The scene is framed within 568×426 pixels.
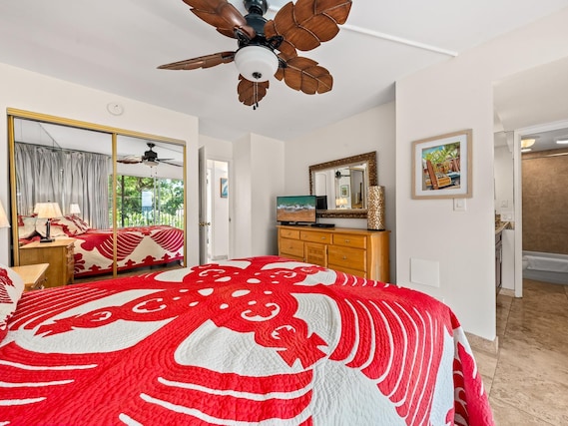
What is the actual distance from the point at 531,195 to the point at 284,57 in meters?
5.73

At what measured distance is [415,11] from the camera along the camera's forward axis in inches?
61.9

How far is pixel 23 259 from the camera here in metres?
2.40

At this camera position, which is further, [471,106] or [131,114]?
[131,114]

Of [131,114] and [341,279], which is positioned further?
[131,114]

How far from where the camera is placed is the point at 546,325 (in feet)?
7.17

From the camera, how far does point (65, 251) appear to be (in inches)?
98.1

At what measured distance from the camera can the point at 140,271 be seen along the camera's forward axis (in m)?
3.13

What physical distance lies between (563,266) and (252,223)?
526 centimetres

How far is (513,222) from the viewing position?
118 inches

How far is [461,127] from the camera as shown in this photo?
1.96m

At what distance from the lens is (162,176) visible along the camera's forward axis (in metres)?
3.24

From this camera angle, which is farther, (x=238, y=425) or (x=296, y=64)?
(x=296, y=64)

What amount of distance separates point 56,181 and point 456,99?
3941 mm

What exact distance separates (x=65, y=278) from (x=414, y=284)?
11.2 ft

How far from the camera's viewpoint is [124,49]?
6.80 feet

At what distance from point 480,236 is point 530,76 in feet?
4.27

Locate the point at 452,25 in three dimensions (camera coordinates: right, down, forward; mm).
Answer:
(1228, -1359, 1677)

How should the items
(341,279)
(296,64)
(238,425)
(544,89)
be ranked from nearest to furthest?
(238,425), (341,279), (296,64), (544,89)

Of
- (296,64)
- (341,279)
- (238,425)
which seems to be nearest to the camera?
(238,425)

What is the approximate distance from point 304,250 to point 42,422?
2994 millimetres

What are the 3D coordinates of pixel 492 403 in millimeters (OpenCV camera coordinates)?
(1268, 1155, 1388)

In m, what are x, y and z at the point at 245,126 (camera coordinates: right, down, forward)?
(-0.59, -1.35, 3.77)
